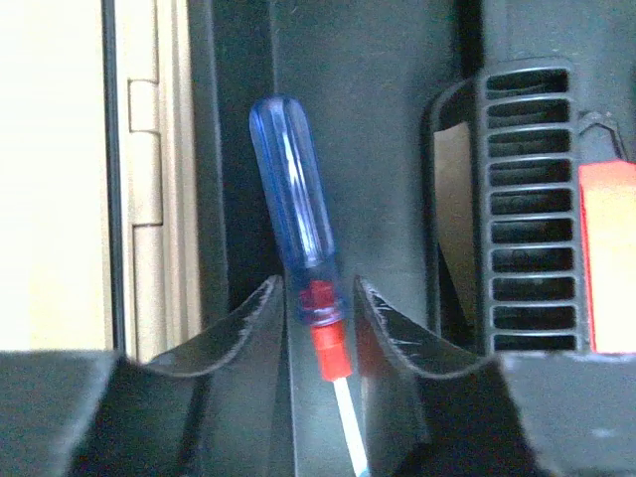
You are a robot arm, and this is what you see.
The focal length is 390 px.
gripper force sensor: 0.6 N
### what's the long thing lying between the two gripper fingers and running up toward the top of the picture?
a screwdriver

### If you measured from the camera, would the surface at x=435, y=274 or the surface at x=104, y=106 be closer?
The surface at x=104, y=106

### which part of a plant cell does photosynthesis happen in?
the chloroplast

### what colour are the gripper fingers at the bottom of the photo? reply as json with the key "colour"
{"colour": "black"}

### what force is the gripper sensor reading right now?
the gripper force sensor reads 0.6 N.

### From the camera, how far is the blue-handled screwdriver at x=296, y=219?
Approximately 14.1 cm

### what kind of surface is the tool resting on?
a dark, smooth plastic-looking surface

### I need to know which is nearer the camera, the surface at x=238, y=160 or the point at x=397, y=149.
The surface at x=238, y=160

